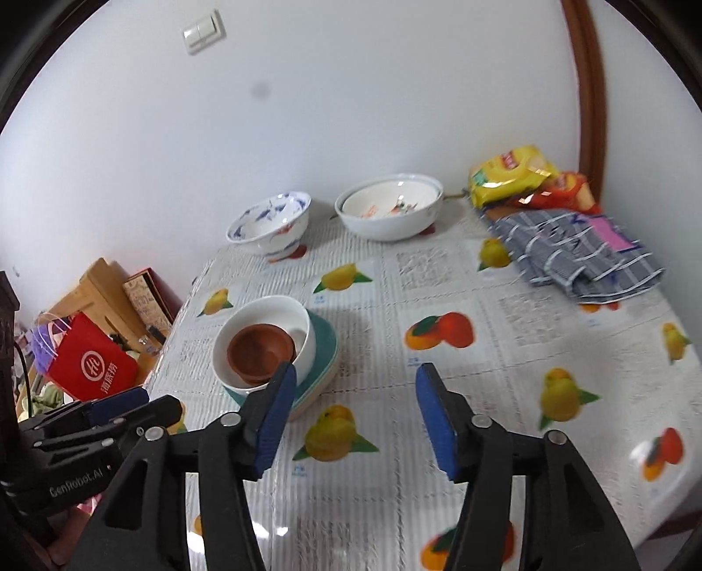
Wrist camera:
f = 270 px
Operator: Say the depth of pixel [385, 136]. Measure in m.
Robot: about 0.467 meters
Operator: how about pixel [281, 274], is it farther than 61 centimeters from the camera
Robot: no
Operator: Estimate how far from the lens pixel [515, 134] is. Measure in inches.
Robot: about 17.1 inches
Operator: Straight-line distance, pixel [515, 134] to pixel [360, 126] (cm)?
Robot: about 33.9 centimeters
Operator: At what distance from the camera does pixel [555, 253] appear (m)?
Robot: about 0.263 meters
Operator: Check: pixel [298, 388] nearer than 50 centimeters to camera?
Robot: yes
